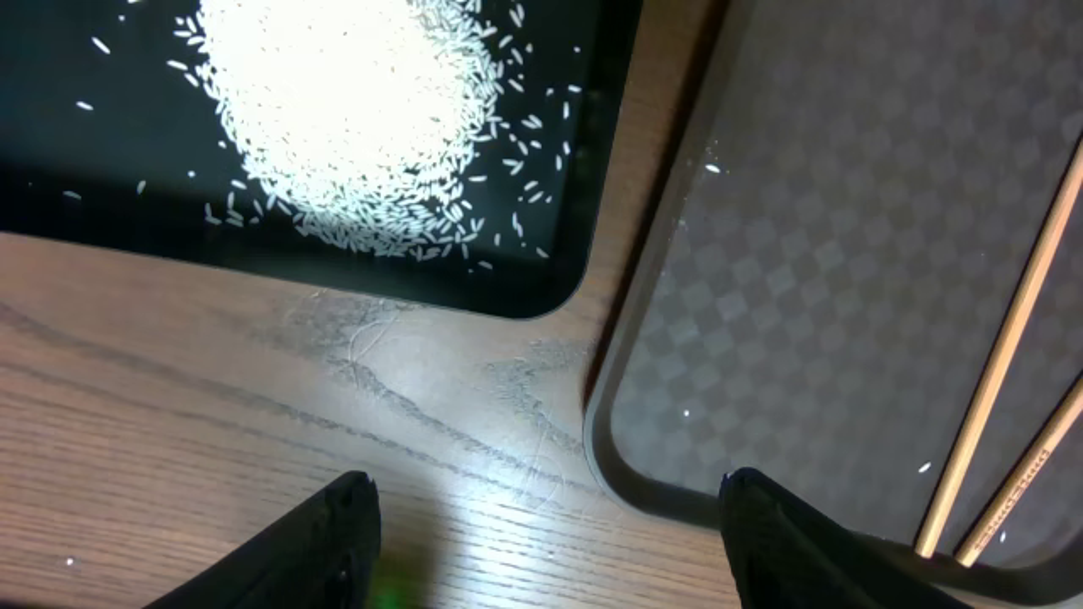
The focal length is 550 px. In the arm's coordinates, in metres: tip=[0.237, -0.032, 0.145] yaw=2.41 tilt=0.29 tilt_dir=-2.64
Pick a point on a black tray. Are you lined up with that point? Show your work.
Black tray: at (148, 136)
Where the gripper would land: (511, 327)
Gap right in the image ≈ -0.145 m
Gap up in the image ≈ 0.075 m
Image right, in the arm's axes = (cos(yaw), sin(yaw)) = (cos(2.41), sin(2.41)) = (-0.744, 0.668)
Image up, in the arm's axes = (-sin(yaw), cos(yaw)) = (-0.668, -0.744)
Move = gap right × image right + gap up × image up = -0.145 × (-0.744, 0.668) + 0.075 × (-0.668, -0.744) = (0.058, -0.153) m
New position = tip + move = (0.237, -0.032) + (0.058, -0.153) = (0.295, -0.185) m
Length of the move = √(0.058² + (-0.153)²) = 0.164 m
Lined up (within 0.02 m)? 0.164 ≥ 0.02, so no
